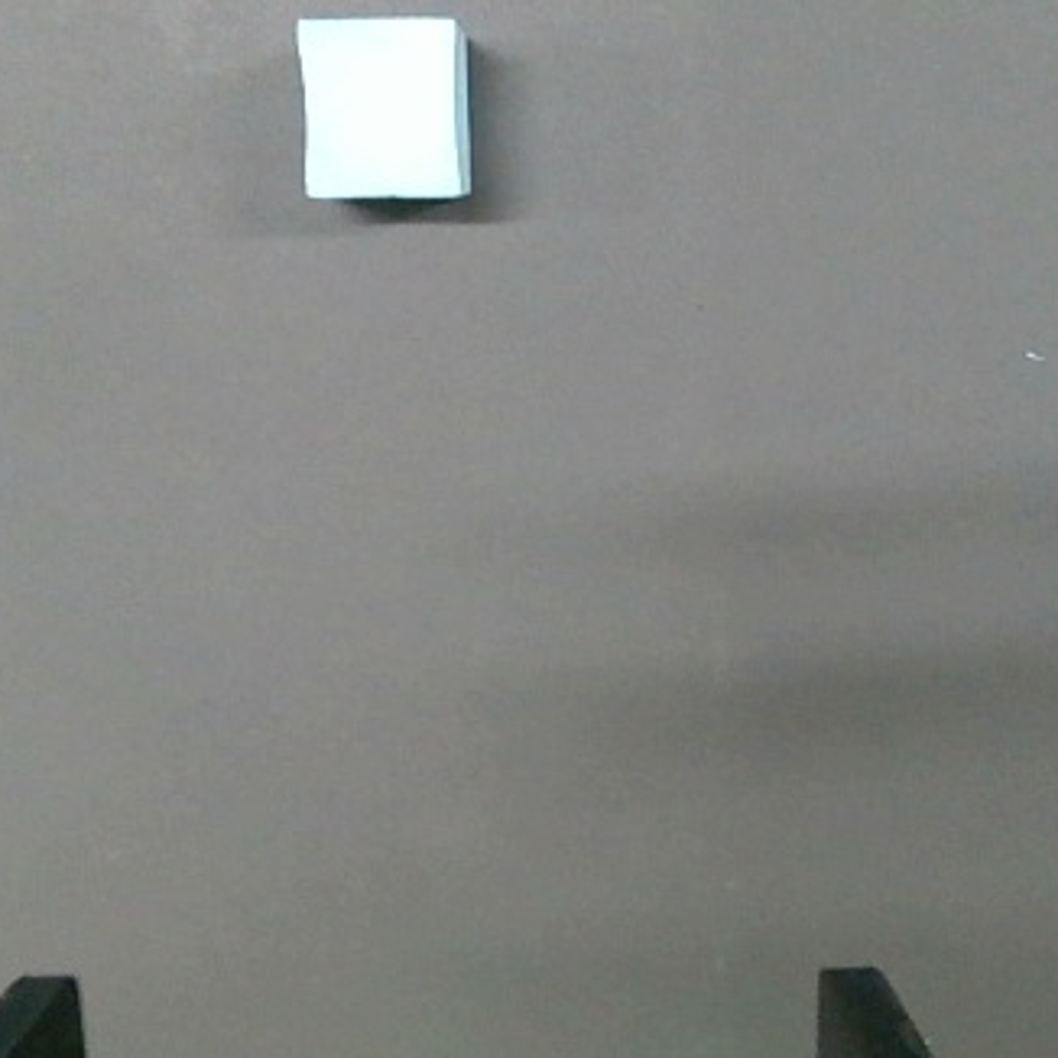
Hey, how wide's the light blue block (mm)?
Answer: approximately 59 millimeters
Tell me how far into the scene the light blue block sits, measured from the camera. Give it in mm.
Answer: approximately 458 millimeters
